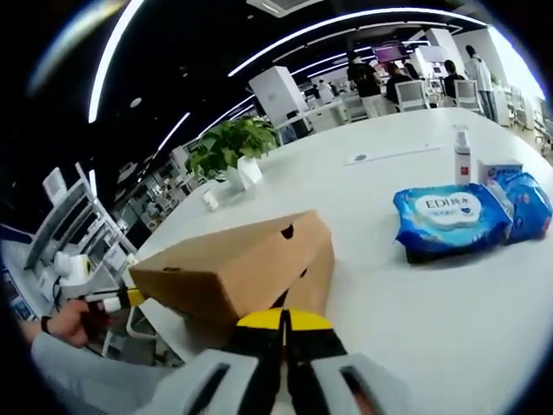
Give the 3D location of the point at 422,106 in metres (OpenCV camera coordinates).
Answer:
(1.955, -1.464, 1.635)

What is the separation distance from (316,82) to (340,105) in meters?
3.609

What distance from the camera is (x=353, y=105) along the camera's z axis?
2518 millimetres

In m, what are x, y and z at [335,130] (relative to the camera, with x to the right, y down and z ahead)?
(0.322, -0.436, 0.930)

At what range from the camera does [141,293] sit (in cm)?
21.6

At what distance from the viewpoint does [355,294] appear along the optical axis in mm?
188

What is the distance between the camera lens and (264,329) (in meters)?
0.076

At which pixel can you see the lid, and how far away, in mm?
(229,269), 95 mm

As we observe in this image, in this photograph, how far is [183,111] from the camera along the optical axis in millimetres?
4214

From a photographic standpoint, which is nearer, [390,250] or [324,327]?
[324,327]

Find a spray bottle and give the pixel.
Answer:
(462,156)

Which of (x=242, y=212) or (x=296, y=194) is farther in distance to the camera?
(x=242, y=212)

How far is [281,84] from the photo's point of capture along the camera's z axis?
4.442 m

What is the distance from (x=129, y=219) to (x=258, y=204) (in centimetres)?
618.3

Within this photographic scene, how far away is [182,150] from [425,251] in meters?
7.016

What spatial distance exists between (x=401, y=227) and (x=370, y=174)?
242 mm

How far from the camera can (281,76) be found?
169.37 inches

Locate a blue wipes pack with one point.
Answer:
[449,217]

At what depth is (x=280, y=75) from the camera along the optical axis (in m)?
4.296

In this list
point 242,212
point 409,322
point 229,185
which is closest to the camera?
point 409,322
